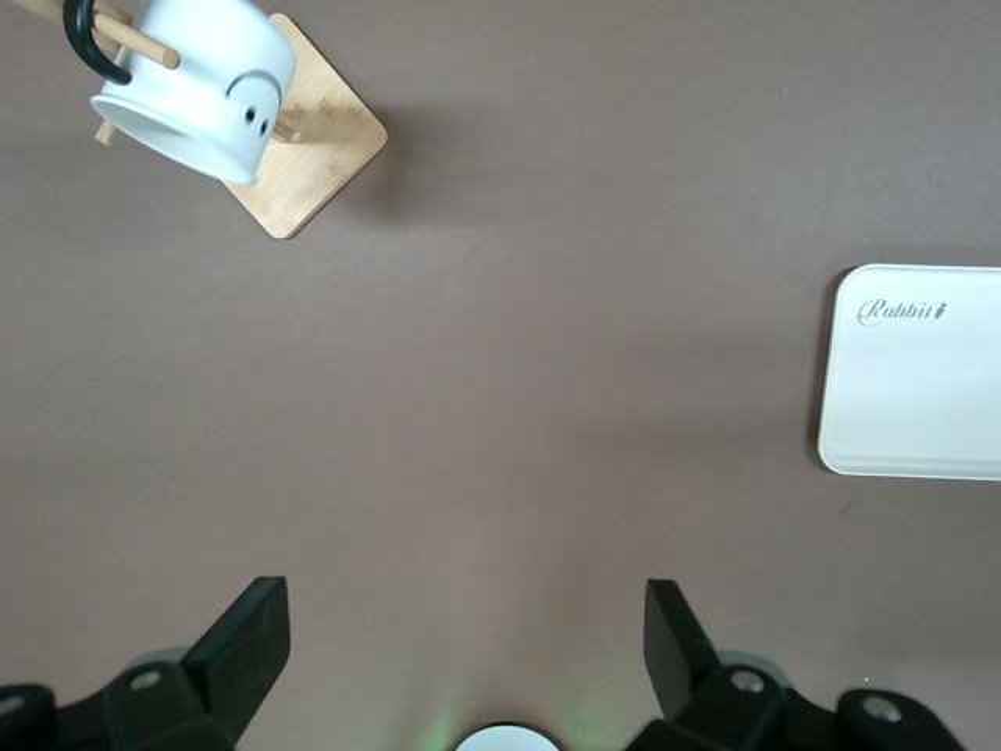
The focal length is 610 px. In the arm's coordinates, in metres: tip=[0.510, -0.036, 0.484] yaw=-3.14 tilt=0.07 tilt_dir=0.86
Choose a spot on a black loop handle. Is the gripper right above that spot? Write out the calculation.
Black loop handle: at (88, 53)
Spot straight below the gripper: (518, 374)
Gap right in the image ≈ -0.211 m
Gap up in the image ≈ 0.212 m
Image right, in the arm's axes = (cos(yaw), sin(yaw)) = (cos(-3.14), sin(-3.14)) = (-1.000, -0.002)
Image up, in the arm's axes = (-sin(yaw), cos(yaw)) = (0.002, -1.000)
Move = gap right × image right + gap up × image up = -0.211 × (-1.000, -0.002) + 0.212 × (0.002, -1.000) = (0.211, -0.212) m
New position = tip + move = (0.510, -0.036) + (0.211, -0.212) = (0.721, -0.248) m
Distance to move = √(0.211² + (-0.212)²) = 0.299 m
Lined up (within 0.02 m)? 0.299 ≥ 0.02, so no
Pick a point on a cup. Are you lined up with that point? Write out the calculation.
Cup: at (207, 113)
Spot straight below the gripper: (518, 374)
Gap right in the image ≈ -0.162 m
Gap up in the image ≈ 0.187 m
Image right, in the arm's axes = (cos(yaw), sin(yaw)) = (cos(-3.14), sin(-3.14)) = (-1.000, -0.002)
Image up, in the arm's axes = (-sin(yaw), cos(yaw)) = (0.002, -1.000)
Move = gap right × image right + gap up × image up = -0.162 × (-1.000, -0.002) + 0.187 × (0.002, -1.000) = (0.162, -0.187) m
New position = tip + move = (0.510, -0.036) + (0.162, -0.187) = (0.672, -0.223) m
Distance to move = √(0.162² + (-0.187)²) = 0.247 m
Lined up (within 0.02 m)? 0.247 ≥ 0.02, so no
